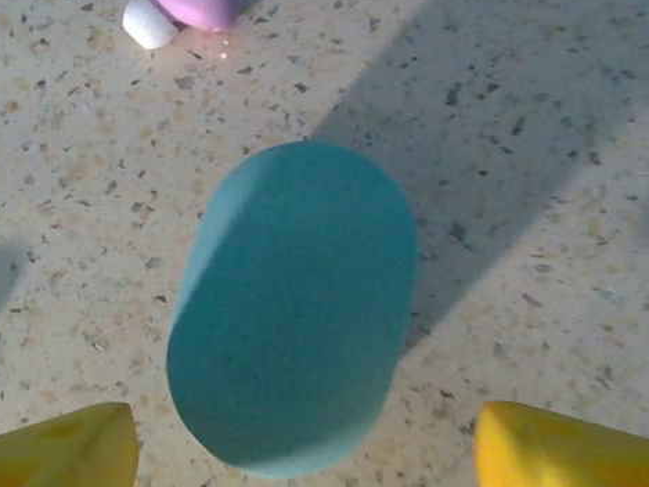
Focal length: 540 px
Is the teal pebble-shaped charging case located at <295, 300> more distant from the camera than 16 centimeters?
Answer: No
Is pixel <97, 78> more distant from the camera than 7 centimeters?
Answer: Yes
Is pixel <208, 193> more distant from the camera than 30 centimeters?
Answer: No
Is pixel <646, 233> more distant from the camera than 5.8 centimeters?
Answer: Yes
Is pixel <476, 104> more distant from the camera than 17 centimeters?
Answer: No
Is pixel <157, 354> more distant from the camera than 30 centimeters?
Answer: No
